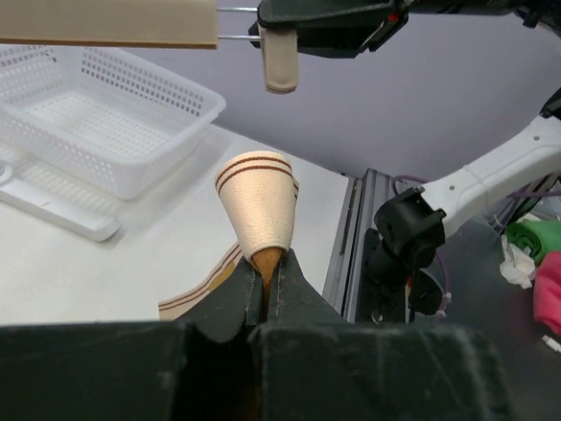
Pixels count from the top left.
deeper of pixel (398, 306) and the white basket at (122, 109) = the white basket at (122, 109)
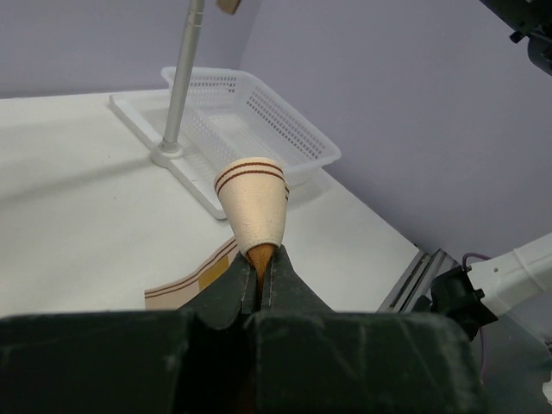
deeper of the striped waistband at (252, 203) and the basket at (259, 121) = the basket
